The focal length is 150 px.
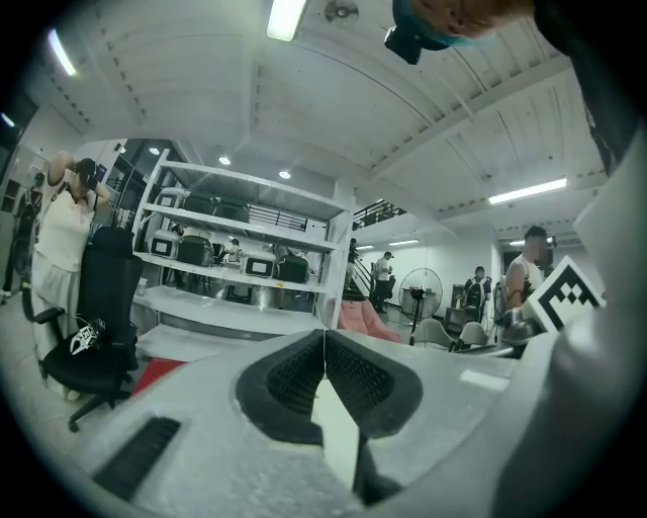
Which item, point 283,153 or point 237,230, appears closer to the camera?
point 237,230

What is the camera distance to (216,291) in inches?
118.10

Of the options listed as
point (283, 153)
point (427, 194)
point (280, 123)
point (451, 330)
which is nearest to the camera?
point (280, 123)

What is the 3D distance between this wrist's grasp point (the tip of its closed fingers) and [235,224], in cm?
127.5

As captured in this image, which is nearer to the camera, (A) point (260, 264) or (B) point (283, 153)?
(A) point (260, 264)

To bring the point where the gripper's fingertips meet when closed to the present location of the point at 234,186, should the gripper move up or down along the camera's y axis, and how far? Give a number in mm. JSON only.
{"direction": "up", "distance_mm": 737}

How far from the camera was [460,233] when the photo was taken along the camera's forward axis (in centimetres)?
343.3

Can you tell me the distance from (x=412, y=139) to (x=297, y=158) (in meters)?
1.55

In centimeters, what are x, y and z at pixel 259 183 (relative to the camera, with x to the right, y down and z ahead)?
(-56.2, -63.4, 120.6)

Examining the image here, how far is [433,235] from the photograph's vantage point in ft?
13.90

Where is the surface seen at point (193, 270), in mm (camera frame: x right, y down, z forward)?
(-1021, 115, 985)

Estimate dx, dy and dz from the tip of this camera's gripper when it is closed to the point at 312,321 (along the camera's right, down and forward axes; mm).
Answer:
(-128, 676, 1514)

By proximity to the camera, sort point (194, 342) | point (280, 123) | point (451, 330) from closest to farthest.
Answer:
point (194, 342) < point (280, 123) < point (451, 330)

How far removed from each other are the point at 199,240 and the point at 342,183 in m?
2.02

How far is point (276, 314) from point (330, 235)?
3.887 ft

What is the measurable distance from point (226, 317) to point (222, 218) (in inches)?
34.77

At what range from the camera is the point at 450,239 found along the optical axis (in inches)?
146.18

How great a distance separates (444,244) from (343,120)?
4316 millimetres

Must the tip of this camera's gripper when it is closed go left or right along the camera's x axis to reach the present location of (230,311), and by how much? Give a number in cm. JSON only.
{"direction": "left", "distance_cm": 92.8}

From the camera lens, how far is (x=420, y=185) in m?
2.34

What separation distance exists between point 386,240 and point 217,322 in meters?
5.57

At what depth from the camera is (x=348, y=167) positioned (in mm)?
2186

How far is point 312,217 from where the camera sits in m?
1.97

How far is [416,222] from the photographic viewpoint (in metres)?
3.92

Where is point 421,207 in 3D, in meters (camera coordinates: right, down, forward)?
(2.058, -1.018, 2.833)

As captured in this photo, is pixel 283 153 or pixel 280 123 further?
pixel 283 153

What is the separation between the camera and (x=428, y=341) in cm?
144.0
